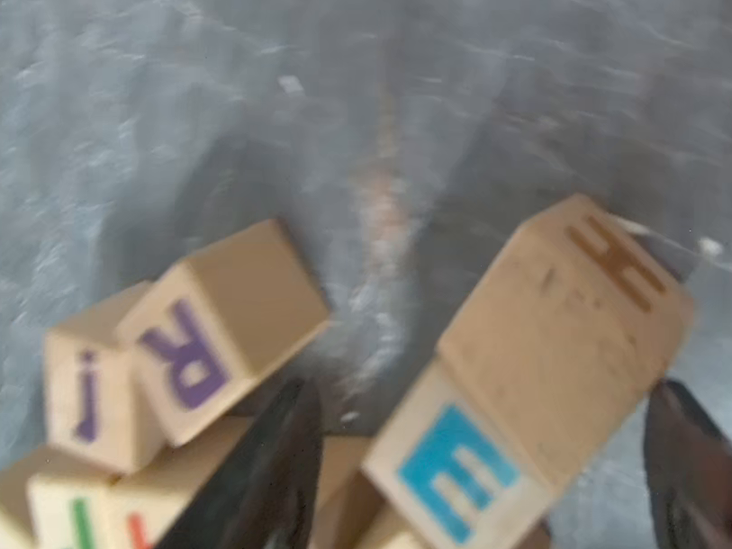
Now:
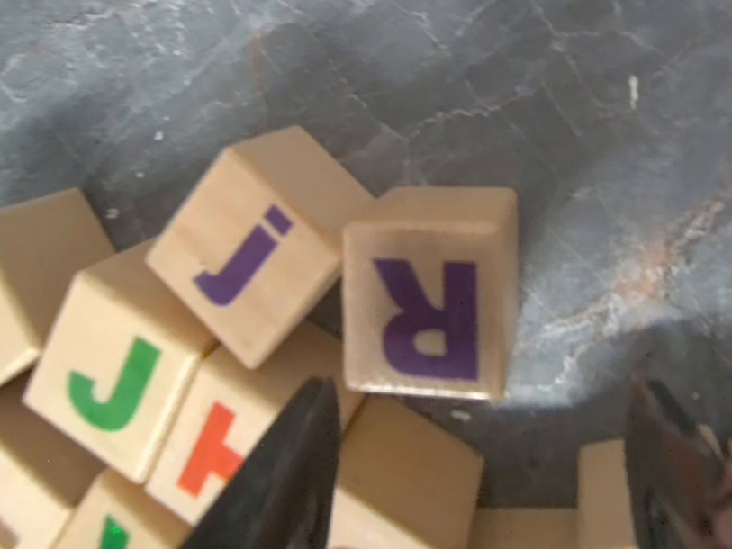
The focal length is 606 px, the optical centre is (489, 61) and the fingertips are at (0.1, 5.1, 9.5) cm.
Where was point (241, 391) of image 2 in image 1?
[139, 494]
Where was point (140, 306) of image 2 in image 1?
[61, 476]
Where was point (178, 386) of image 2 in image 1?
[107, 516]
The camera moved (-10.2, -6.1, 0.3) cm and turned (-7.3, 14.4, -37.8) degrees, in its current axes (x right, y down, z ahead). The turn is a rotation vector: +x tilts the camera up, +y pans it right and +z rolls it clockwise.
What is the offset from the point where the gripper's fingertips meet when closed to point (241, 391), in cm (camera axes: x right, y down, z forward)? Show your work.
In image 1: (139, 494)
Lens distortion: small
Without the rotation = (139, 494) rotated by (7.3, -14.4, 37.8) degrees = (-292, 78)
Shift in x = -292 - 241 = -533 px
Pixels from centre = -292 - 489 = -781 px
Depth = (focal length × move right - pixels from centre × move ahead) / shift = (606 × (-10.2) - (-781) × 0.3) / (-533) = (-6181.2 - (-234.3)) / (-533) = -5946.9 / (-533) = 11.2 cm
Right of the camera ≈ -4.6 cm
Down from the camera ≈ 5.7 cm
Offset = (right, down, depth) - fingertips = (-4.6, 5.7, 11.2) - (0.1, 5.1, 9.5) = (-4.7, 0.6, 1.7) cm
Between the fingers? maybe
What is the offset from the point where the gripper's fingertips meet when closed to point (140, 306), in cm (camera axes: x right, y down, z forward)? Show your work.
In image 1: (61, 476)
Lens distortion: small
Without the rotation = (61, 476) rotated by (7.3, -14.4, 37.8) degrees = (-388, 3)
Shift in x = -388 - 140 = -528 px
Pixels from centre = -388 - 489 = -877 px
Depth = (focal length × move right - pixels from centre × move ahead) / shift = (606 × (-10.2) - (-877) × 0.3) / (-528) = (-6181.2 - (-263.1)) / (-528) = -5918.1 / (-528) = 11.2 cm
Right of the camera ≈ -6.4 cm
Down from the camera ≈ 4.2 cm
Offset = (right, down, depth) - fingertips = (-6.4, 4.2, 11.2) - (0.1, 5.1, 9.5) = (-6.5, -0.9, 1.7) cm
Between the fingers? no
